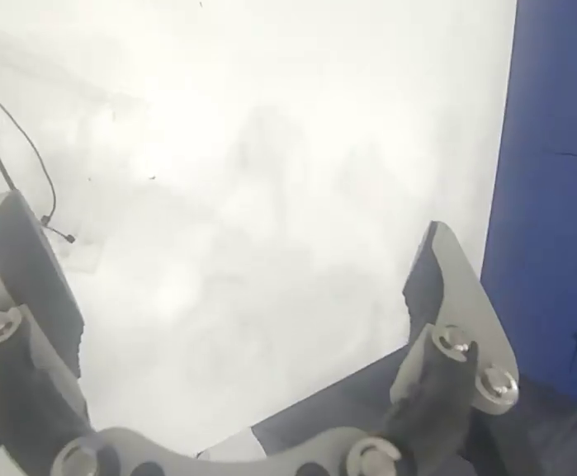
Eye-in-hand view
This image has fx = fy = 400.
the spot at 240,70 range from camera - 25.9 cm.
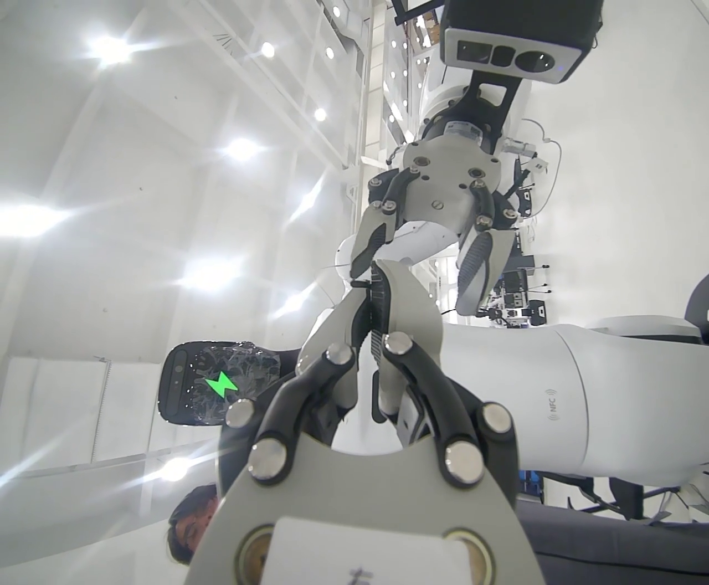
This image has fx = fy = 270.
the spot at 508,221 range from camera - 16.2 cm.
